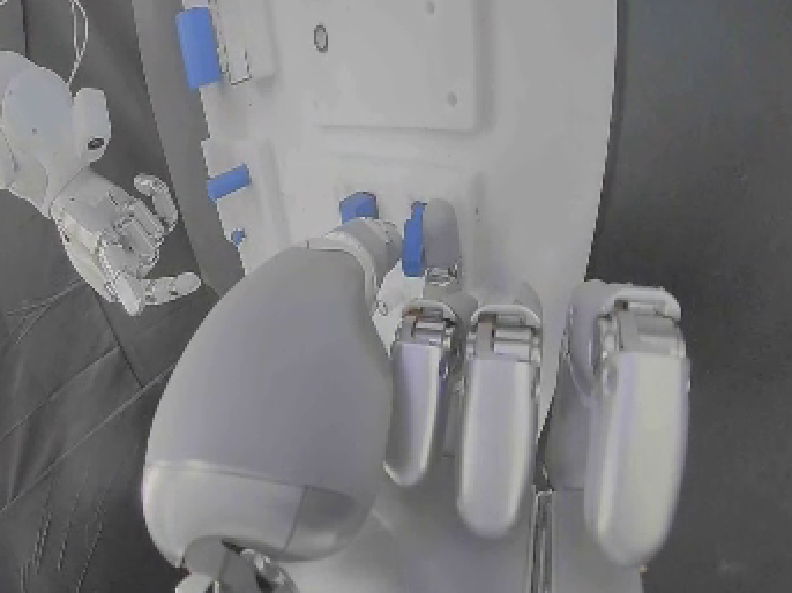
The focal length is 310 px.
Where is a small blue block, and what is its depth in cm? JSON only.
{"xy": [192, 26], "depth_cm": 22.4}
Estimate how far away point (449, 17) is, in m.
0.11
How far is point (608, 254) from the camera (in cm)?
10.5
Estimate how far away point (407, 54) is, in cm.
12.5
